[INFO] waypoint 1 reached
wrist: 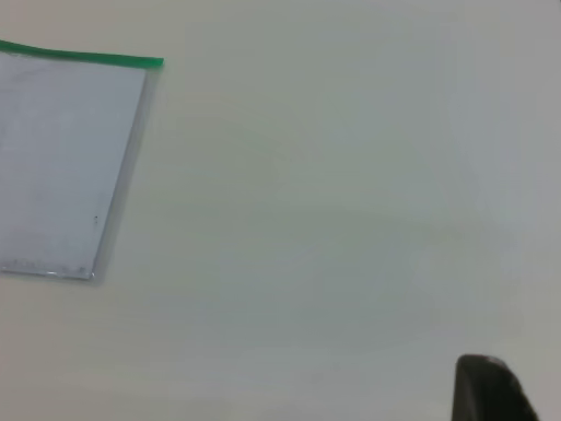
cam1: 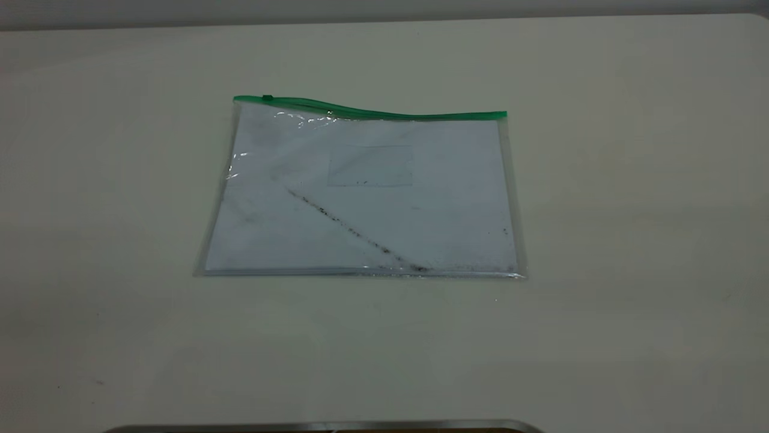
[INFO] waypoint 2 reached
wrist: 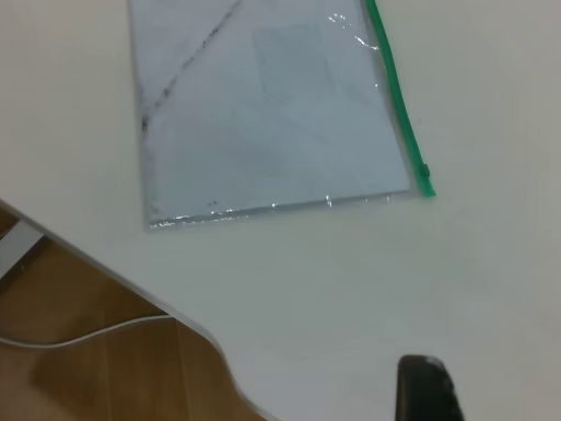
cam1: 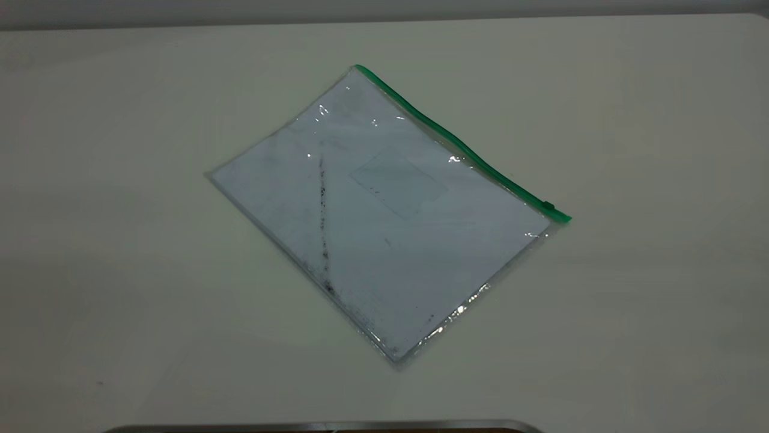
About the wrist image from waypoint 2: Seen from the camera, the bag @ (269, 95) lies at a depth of 0.598 m.
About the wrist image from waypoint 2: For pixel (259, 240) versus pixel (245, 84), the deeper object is pixel (245, 84).
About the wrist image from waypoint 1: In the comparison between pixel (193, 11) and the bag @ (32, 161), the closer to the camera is the bag @ (32, 161).
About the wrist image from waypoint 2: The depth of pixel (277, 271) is 0.508 m.
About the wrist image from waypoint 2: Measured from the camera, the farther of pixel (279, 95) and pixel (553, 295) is pixel (279, 95).
